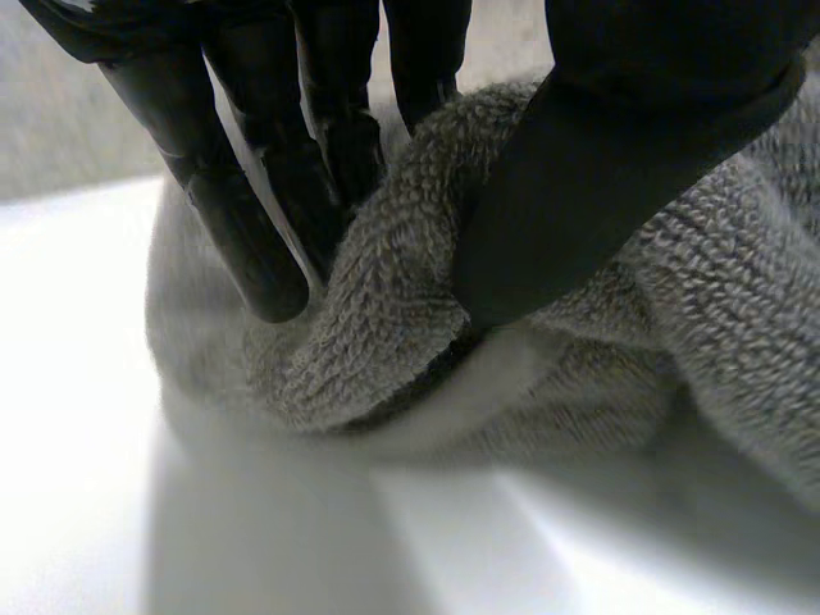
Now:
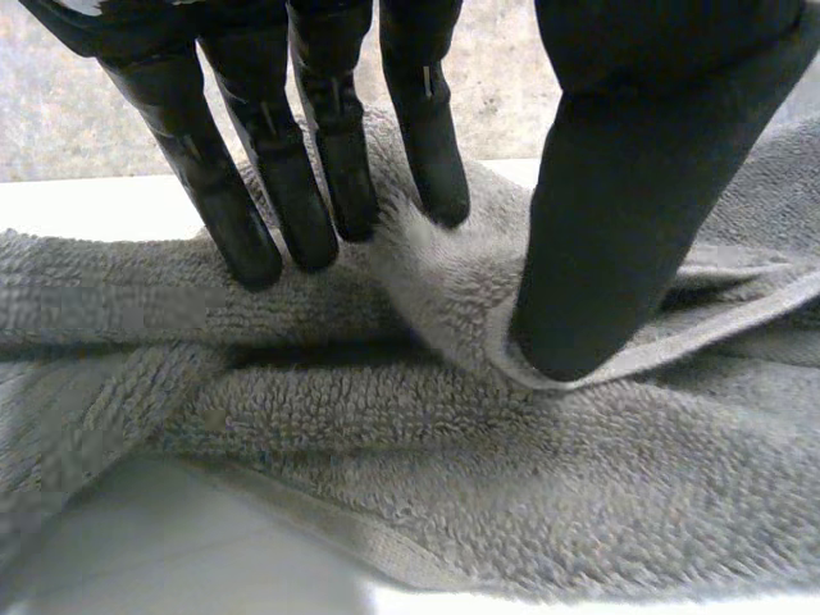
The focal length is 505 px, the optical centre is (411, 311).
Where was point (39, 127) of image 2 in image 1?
[18, 152]
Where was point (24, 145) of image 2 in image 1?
[9, 170]
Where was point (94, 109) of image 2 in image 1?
[63, 130]
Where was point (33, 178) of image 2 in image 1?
[22, 197]
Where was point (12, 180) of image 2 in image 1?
[4, 201]
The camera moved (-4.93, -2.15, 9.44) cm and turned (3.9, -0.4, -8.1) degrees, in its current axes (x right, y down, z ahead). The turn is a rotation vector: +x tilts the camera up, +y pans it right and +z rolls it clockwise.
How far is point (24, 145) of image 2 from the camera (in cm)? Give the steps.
In image 1: (9, 170)
Lens distortion: small
With the camera's turn undone = (9, 170) rotated by (-3.9, 0.4, 8.1) degrees = (43, 154)
Shift in x = 43 − 24 = 19 px
Pixels from centre = 43 − 411 = -368 px
Depth = (focal length × move right − pixels from centre × move ahead) / shift = (505 × (-4.93) − (-368) × 9.44) / 19 = (-2489.65 − (-3473.92)) / 19 = 984.27 / 19 = 51.8 cm
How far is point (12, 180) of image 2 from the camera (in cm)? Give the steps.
In image 1: (4, 201)
Lens distortion: small
With the camera's turn undone = (4, 201) rotated by (-3.9, 0.4, 8.1) degrees = (33, 182)
Shift in x = 33 − 12 = 21 px
Pixels from centre = 33 − 411 = -378 px
Depth = (focal length × move right − pixels from centre × move ahead) / shift = (505 × (-4.93) − (-378) × 9.44) / 21 = (-2489.65 − (-3568.32)) / 21 = 1078.67 / 21 = 51.4 cm
